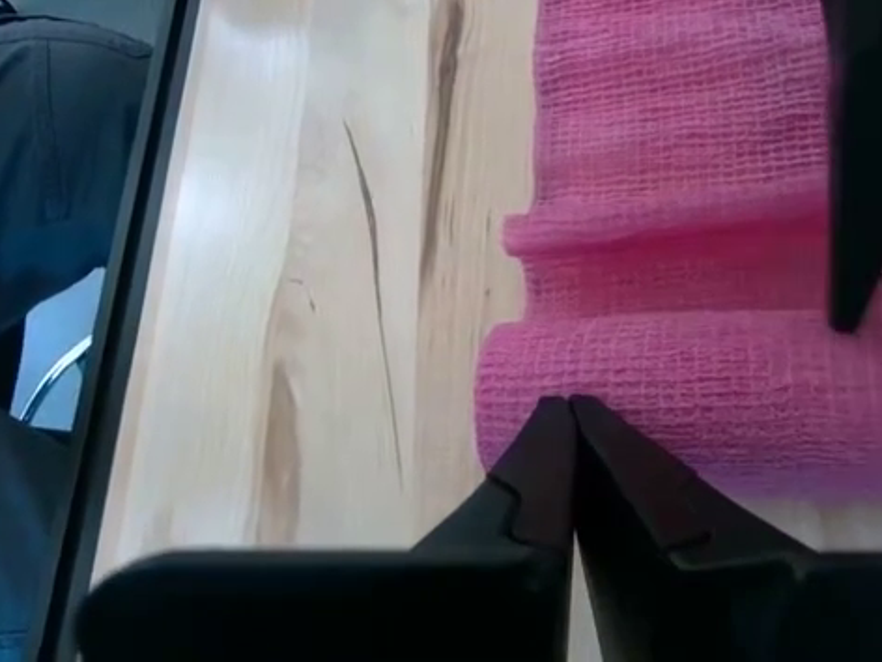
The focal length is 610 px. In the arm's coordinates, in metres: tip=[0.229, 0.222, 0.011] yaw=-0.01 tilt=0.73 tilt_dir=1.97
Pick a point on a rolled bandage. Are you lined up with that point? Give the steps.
Rolled bandage: pixel (767, 393)
Spot straight below the gripper: (600, 436)
Offset right in the image ~ 0.032 m
Offset up in the image ~ 0.003 m
Image right, in the arm's axes = (cos(yaw), sin(yaw)) = (cos(-0.01), sin(-0.01)) = (1.000, -0.010)
Image up, in the arm's axes = (-sin(yaw), cos(yaw)) = (0.010, 1.000)
Move = offset right * image right + offset up * image up = 0.032 * (1.000, -0.010) + 0.003 * (0.010, 1.000) = (0.032, 0.003) m
Goal = tip + move = (0.229, 0.222) + (0.032, 0.003) = (0.261, 0.225) m
Length of the move = sqrt(0.032**2 + 0.003**2) = 0.032 m
Lined up (within 0.02 m)? 0.032 >= 0.02, so no
